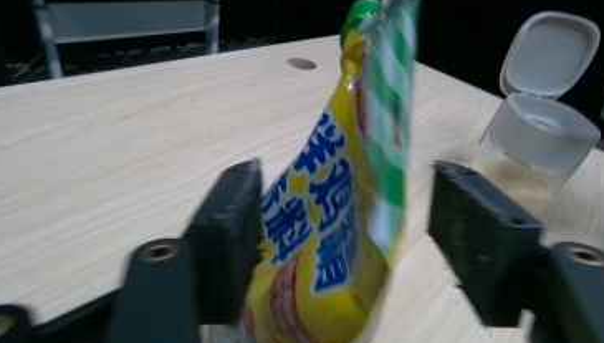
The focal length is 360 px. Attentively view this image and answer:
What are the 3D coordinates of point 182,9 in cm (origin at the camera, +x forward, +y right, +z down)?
(177.0, -58.4, -79.7)

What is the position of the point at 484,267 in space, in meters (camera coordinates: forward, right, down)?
(0.075, 0.039, 0.020)

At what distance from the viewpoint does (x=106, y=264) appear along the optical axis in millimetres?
245

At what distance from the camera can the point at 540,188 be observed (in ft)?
1.062

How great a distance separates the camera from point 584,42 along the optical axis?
32.9cm

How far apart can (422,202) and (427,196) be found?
0.046 ft

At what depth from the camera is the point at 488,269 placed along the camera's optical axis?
0.073 m

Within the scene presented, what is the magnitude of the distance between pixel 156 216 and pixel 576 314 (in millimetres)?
278

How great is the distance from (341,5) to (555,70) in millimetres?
1323

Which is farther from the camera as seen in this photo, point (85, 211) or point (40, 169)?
point (40, 169)

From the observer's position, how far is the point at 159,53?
7.176 feet

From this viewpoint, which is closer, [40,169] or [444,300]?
[444,300]

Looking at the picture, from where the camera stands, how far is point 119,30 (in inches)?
63.04

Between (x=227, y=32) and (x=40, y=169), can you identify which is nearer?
(x=40, y=169)

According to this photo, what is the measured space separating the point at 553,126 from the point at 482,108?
243 millimetres

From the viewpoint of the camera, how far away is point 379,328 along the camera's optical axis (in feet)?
0.781

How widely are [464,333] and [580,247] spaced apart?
0.214 m

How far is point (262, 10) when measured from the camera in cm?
256.3

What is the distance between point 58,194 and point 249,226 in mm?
269

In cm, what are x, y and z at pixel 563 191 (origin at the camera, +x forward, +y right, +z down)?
(41.6, 31.4, 2.4)

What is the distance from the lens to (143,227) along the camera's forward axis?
0.896ft

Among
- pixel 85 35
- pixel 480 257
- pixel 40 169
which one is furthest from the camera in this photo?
pixel 85 35

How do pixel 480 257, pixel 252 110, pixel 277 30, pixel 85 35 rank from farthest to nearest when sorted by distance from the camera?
pixel 277 30
pixel 85 35
pixel 252 110
pixel 480 257
